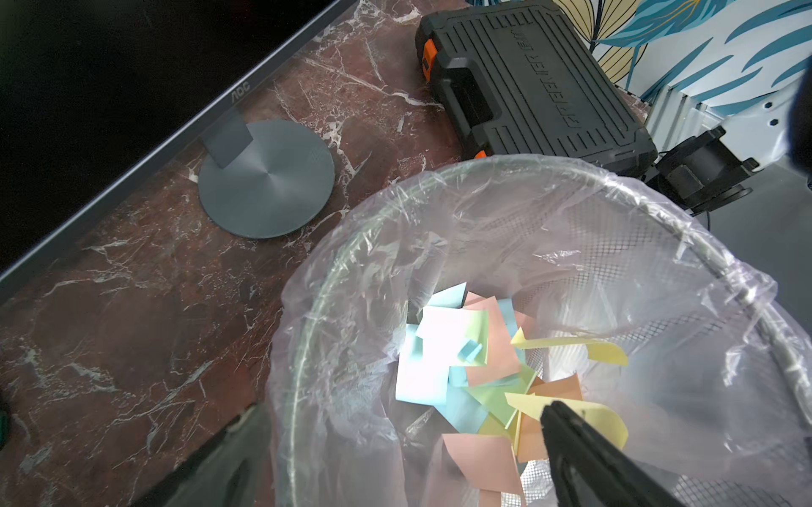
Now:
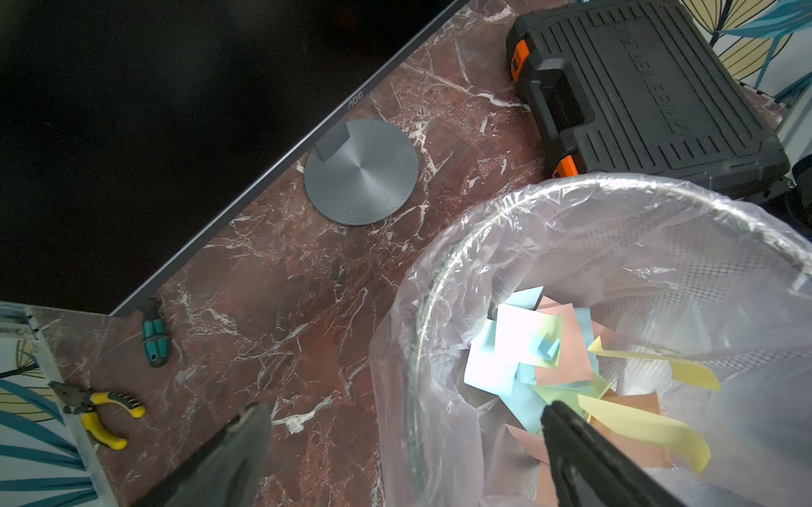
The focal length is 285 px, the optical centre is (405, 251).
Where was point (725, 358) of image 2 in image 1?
[629, 331]
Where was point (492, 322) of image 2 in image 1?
[417, 327]
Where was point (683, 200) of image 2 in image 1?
[577, 179]
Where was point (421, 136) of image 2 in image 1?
[336, 137]
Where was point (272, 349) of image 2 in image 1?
[166, 400]
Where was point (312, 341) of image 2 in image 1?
[220, 380]
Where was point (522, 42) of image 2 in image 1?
[429, 41]
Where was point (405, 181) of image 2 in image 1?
[321, 185]
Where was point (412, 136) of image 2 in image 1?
[327, 137]
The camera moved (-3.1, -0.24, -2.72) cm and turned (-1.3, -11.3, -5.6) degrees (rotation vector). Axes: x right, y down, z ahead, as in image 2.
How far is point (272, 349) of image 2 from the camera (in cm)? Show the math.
Match in image 1: (166, 400)
Lens distortion: small, but non-square pixels can throw off triangulation
Depth by eye ≈ 41.7 cm
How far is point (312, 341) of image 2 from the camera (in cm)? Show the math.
Match in image 1: (220, 380)
Lens distortion: small
With the camera's turn undone = (220, 380) rotated by (1.3, 11.3, 5.6) degrees = (283, 346)
Parallax in x = 283 - 312 = -29 px
Pixels from centre = 283 - 405 = -122 px
Depth = (focal length · move right - pixels from centre · move ahead) / parallax = (285 · (-3.1) - (-122) · (-2.72)) / (-29) = (-883.5 - 331.84) / (-29) = -1215.34 / (-29) = 41.9 cm
